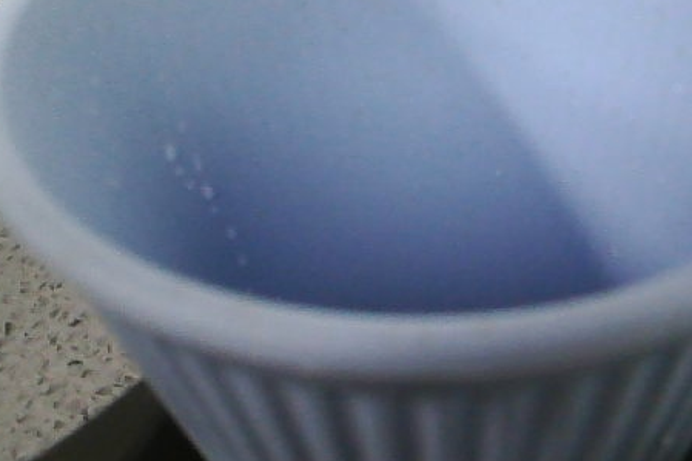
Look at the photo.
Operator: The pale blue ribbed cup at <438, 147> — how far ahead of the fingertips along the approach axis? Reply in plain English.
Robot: The along-axis distance from the fingertips to the pale blue ribbed cup at <438, 147> works out to 0.024 m.
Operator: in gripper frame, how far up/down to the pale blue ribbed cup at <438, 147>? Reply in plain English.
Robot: For the arm to point straight at the pale blue ribbed cup at <438, 147>, its up/down shift in gripper coordinates is 0.030 m up.
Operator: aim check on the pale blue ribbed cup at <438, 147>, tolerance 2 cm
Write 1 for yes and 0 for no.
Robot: 0
